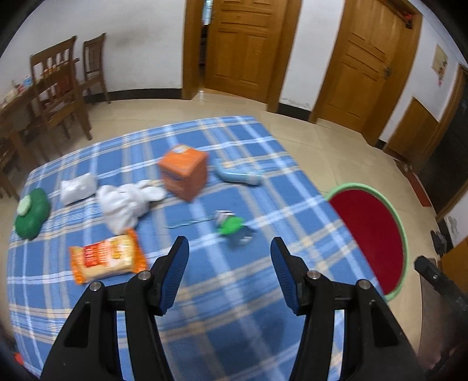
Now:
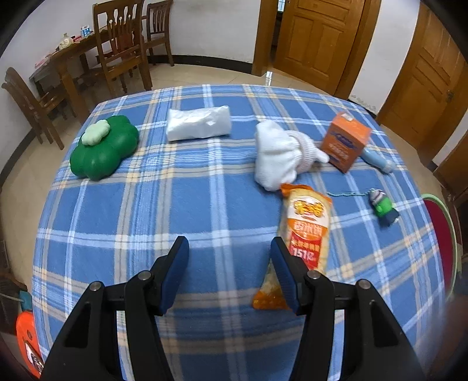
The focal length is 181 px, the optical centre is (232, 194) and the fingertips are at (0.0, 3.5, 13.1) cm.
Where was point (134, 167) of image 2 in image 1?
[48, 228]
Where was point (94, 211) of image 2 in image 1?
[32, 260]
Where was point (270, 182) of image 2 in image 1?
[116, 231]
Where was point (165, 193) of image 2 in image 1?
[63, 244]
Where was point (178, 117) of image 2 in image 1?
[65, 187]
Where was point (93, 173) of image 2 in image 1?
[27, 236]
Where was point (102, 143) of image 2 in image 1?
[29, 213]
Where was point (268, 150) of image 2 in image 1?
[108, 212]
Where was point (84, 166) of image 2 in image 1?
[22, 231]
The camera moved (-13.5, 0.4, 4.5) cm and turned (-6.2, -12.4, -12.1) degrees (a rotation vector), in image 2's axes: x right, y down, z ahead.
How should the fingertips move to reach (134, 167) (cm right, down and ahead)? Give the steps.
In image 1: (48, 228)
Lens distortion: too large to triangulate
Depth by eye ≈ 17.0 cm
Right of the camera ≈ -10.4 cm
Down from the camera ≈ -2.8 cm
Offset = (right, down, depth) - fingertips = (-10.4, -2.8, 17.0) - (0.0, 3.5, 13.1) = (-10.4, -6.3, 3.9) cm
Between the fingers? no
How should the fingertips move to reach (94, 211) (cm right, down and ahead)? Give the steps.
In image 1: (32, 260)
Lens distortion: too large to triangulate
Depth by eye ≈ 14.1 cm
Right of the camera ≈ -13.8 cm
Down from the camera ≈ 1.7 cm
Offset = (right, down, depth) - fingertips = (-13.8, 1.7, 14.1) - (0.0, 3.5, 13.1) = (-13.8, -1.8, 1.0) cm
Between the fingers? no
